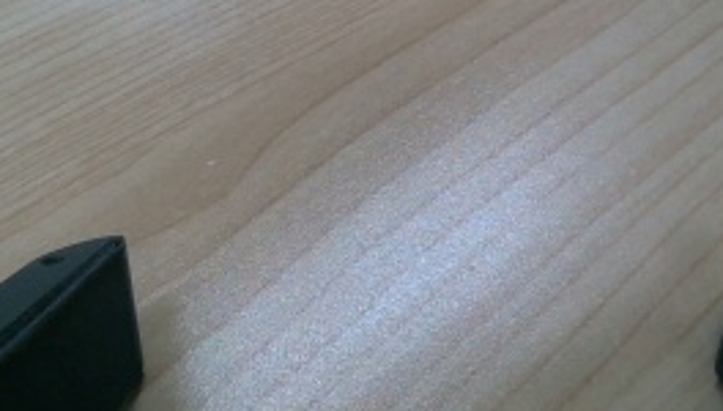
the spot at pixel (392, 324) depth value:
10.7 centimetres
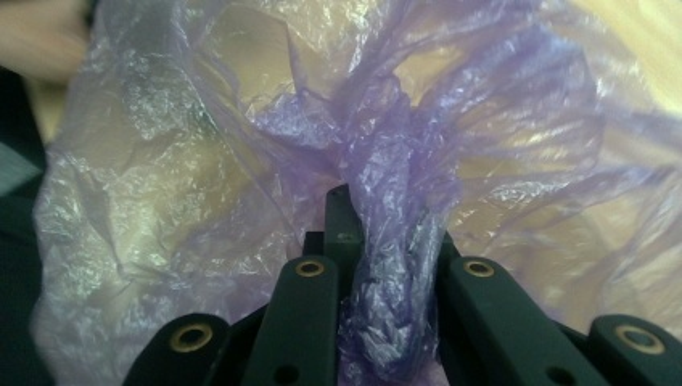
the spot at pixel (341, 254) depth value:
8.1 centimetres
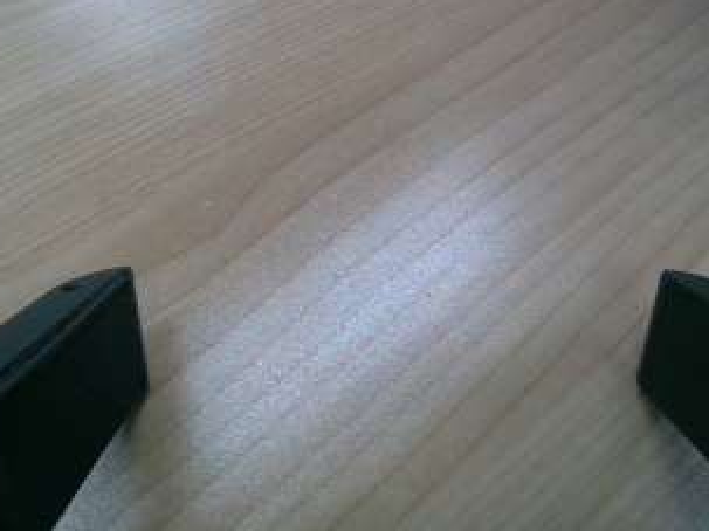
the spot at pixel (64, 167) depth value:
12.6 centimetres
